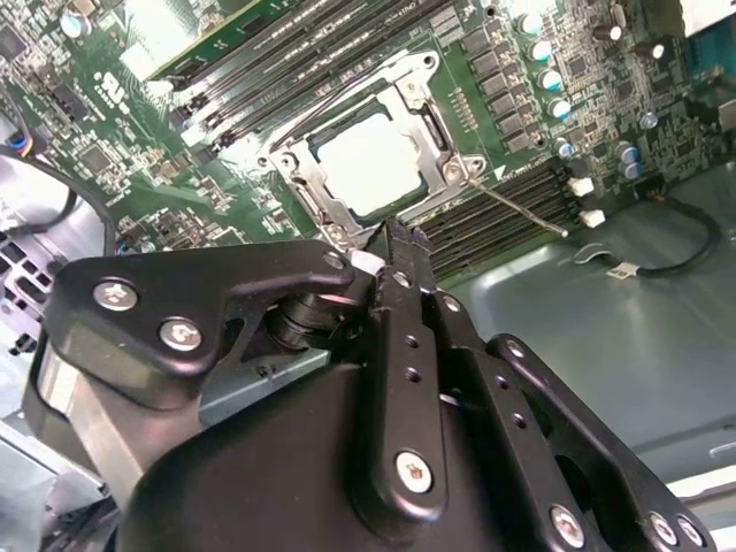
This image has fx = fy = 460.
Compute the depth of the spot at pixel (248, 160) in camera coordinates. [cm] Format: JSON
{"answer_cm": 23.2}
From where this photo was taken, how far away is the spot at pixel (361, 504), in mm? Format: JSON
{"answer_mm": 61}
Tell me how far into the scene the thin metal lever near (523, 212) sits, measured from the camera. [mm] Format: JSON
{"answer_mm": 244}
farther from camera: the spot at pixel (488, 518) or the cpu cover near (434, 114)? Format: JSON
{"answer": "cpu cover near (434, 114)"}
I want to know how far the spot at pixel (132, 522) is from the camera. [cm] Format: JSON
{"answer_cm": 5.0}
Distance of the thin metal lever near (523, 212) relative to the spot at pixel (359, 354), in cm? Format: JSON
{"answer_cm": 17.9}
